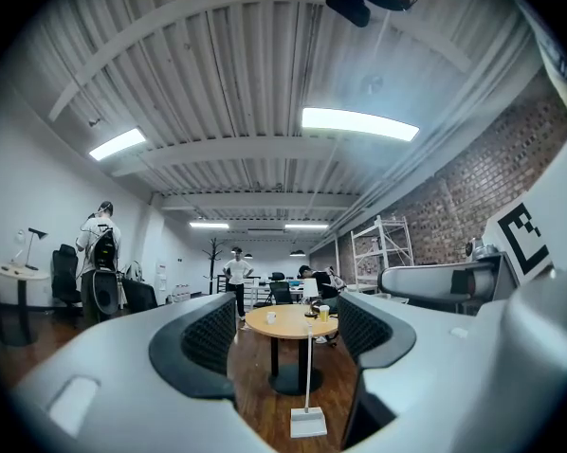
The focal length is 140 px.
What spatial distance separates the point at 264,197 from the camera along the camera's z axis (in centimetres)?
321.4

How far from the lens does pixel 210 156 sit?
1.754 meters

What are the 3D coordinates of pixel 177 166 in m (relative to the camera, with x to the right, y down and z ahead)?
(-1.995, -1.134, 2.236)

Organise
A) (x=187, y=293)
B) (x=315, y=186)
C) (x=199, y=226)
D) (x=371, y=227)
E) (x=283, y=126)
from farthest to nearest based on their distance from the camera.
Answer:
(x=187, y=293) → (x=199, y=226) → (x=315, y=186) → (x=371, y=227) → (x=283, y=126)

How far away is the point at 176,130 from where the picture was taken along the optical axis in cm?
152.3

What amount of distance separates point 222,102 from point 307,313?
2482 millimetres

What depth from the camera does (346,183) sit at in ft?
9.418

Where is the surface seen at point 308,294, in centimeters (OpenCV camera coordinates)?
(23.9, 65.0, 128.1)

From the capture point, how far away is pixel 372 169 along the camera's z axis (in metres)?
2.352

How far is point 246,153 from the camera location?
1754 mm

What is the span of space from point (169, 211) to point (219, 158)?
3.252m

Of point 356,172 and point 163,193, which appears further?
point 163,193

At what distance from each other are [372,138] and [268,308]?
270.8cm

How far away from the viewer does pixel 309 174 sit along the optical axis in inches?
104.50

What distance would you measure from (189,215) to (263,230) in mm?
2759

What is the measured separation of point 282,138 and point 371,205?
2583mm

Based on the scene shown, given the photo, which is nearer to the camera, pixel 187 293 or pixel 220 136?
pixel 220 136

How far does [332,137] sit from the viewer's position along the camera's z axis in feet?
5.863

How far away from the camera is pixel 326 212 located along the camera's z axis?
4.377 m

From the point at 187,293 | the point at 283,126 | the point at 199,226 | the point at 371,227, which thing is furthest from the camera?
the point at 187,293

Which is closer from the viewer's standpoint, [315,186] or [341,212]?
[315,186]

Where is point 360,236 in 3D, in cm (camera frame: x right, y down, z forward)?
(159.3, 20.6, 273.3)

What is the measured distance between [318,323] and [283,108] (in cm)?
225.0
